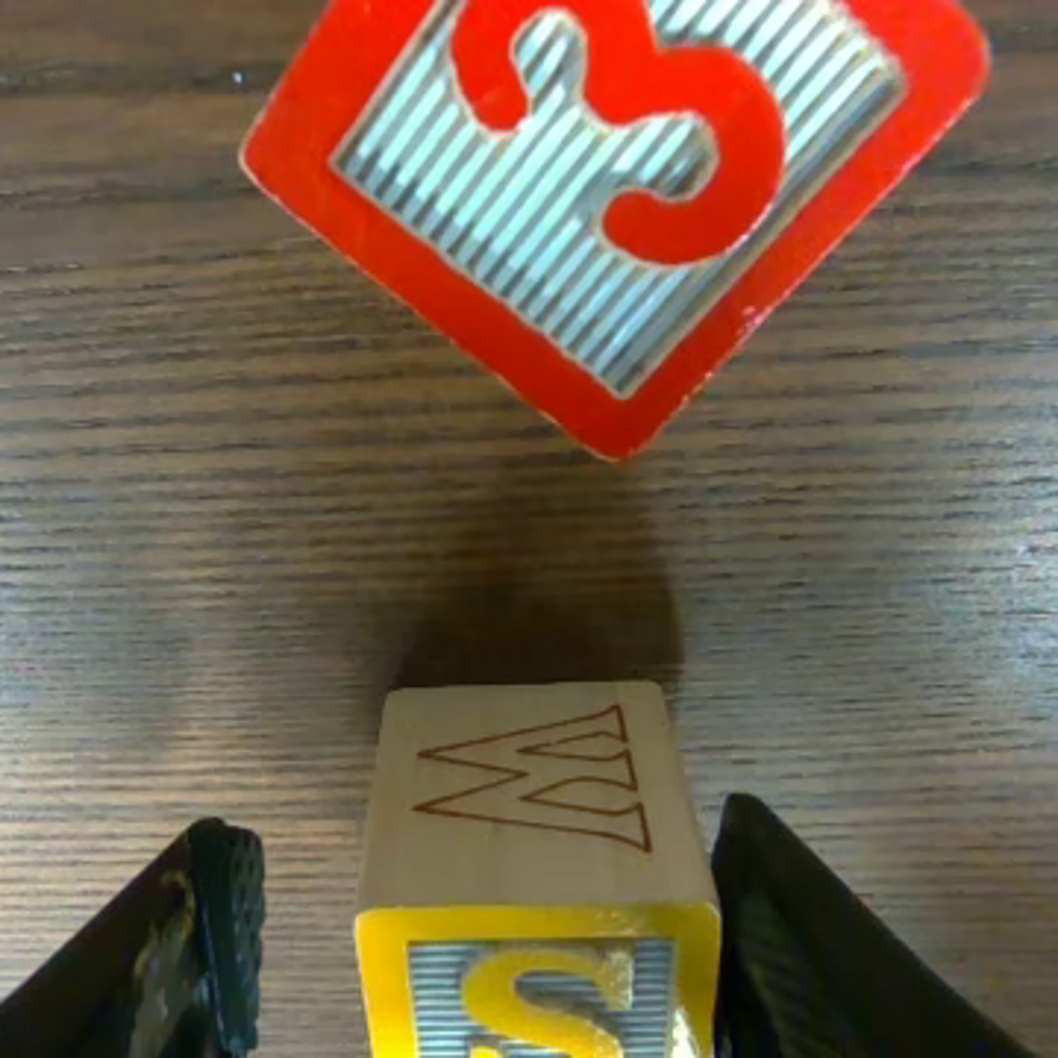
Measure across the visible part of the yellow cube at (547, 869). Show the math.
Real size ≈ 2.9 cm
Opposite edges: (365, 869), (709, 869)
Apparent size = 709 − 365 = 344 px
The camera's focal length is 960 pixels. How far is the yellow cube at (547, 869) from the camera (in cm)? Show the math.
Depth = focal length × real size ÷ apparent size = 960 × 2.9 ÷ 344 = 8.1 cm
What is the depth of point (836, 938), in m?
0.071
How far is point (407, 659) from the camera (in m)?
0.103
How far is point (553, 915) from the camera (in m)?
0.077
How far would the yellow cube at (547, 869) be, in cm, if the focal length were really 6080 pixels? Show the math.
Depth = focal length × real size ÷ apparent size = 6080 × 2.9 ÷ 344 = 51.3 cm
